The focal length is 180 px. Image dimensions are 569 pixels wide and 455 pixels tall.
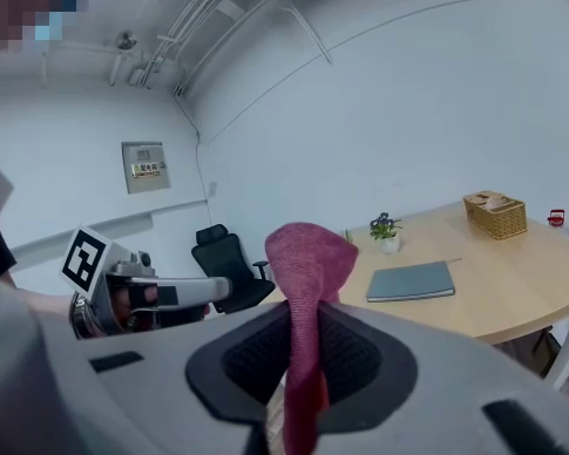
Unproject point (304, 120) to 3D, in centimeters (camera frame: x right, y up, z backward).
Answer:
(15.1, 88.4, -128.9)

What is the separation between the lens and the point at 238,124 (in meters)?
1.70

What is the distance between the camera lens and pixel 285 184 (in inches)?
61.09

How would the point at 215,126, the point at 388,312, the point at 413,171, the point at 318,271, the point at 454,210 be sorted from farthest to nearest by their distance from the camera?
the point at 215,126 → the point at 413,171 → the point at 454,210 → the point at 388,312 → the point at 318,271

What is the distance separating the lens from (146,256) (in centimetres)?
20.4

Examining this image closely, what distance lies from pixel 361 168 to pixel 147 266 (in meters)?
1.29

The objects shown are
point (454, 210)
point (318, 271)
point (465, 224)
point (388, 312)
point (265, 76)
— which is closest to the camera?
point (318, 271)

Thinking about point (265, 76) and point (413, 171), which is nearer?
point (413, 171)

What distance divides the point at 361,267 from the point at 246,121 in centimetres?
173.9

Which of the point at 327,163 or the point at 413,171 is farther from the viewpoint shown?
the point at 327,163

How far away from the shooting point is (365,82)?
0.94 m

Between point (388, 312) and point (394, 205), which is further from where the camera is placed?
point (394, 205)

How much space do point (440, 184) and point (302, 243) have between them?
1.28 m

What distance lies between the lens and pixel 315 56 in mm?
1063

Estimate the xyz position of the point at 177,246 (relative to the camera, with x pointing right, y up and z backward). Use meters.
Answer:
(-1.172, -0.223, -1.809)

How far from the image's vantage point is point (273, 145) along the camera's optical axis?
1521 mm

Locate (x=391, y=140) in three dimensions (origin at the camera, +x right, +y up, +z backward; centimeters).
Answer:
(71.8, 59.1, -97.7)

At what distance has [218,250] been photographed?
6.325 feet

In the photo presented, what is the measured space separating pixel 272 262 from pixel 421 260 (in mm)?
576

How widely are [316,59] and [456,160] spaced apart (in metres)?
1.33

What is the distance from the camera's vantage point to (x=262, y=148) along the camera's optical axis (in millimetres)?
1599

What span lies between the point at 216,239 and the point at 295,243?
6.651 ft

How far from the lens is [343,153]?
1.19m
